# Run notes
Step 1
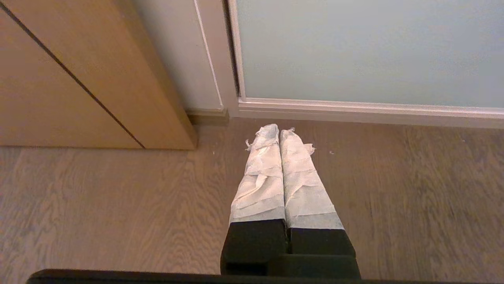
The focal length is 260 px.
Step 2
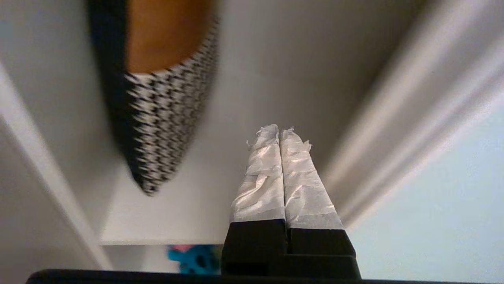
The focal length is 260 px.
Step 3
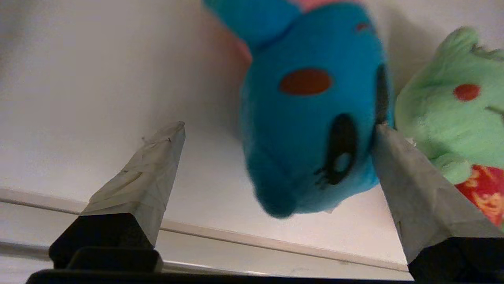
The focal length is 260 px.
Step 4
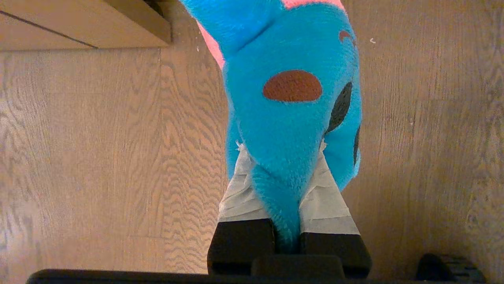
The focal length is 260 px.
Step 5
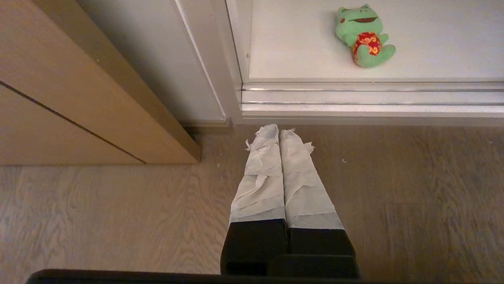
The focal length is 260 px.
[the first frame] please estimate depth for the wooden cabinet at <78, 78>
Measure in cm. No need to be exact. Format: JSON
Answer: {"estimate_cm": 47}
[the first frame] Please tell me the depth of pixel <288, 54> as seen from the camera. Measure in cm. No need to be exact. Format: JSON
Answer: {"estimate_cm": 58}
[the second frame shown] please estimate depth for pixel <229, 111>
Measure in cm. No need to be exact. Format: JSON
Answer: {"estimate_cm": 61}
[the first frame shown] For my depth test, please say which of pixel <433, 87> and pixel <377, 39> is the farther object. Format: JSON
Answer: {"estimate": "pixel <433, 87>"}
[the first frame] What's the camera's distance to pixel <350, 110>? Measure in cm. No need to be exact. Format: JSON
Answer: {"estimate_cm": 75}
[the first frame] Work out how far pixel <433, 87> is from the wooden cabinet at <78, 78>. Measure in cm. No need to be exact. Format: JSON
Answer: {"estimate_cm": 82}
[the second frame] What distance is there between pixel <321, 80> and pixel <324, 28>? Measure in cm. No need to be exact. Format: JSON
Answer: {"estimate_cm": 17}
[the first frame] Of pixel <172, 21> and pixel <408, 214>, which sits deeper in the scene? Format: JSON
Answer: {"estimate": "pixel <408, 214>"}
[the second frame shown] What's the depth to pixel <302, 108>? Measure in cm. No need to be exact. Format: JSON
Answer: {"estimate_cm": 69}
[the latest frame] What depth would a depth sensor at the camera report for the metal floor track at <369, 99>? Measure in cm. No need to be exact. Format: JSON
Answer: {"estimate_cm": 69}
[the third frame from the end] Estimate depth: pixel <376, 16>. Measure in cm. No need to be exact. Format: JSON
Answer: {"estimate_cm": 24}
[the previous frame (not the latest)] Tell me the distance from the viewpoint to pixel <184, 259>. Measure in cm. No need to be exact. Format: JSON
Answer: {"estimate_cm": 59}
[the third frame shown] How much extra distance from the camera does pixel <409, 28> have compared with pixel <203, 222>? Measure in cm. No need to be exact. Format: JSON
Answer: {"estimate_cm": 8}
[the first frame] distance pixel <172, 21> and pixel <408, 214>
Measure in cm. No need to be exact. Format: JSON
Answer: {"estimate_cm": 73}
